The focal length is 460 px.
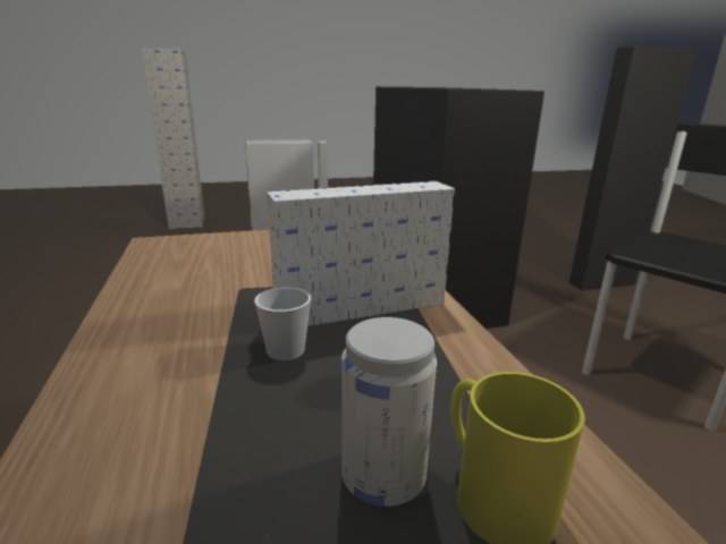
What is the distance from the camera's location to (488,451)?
349 mm

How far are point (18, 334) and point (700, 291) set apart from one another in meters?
3.15

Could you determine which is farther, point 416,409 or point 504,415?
point 504,415

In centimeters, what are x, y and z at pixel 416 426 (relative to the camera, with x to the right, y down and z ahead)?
(4.4, 12.5, 37.4)

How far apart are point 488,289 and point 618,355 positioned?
548 millimetres

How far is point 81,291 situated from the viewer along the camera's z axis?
2.23 meters

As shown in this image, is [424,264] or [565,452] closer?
[565,452]

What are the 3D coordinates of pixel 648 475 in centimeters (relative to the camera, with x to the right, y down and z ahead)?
(76.2, 54.4, 123.6)

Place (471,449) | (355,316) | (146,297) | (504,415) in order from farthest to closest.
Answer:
(146,297), (355,316), (504,415), (471,449)

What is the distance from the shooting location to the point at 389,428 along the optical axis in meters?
0.37

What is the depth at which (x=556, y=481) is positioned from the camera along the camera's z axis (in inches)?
13.50

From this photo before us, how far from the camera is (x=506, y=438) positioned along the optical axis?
1.095ft

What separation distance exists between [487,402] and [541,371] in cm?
140.4

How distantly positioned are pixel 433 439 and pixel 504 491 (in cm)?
13.7

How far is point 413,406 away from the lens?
364mm

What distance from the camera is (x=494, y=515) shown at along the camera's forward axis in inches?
14.26

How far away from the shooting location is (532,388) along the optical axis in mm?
401
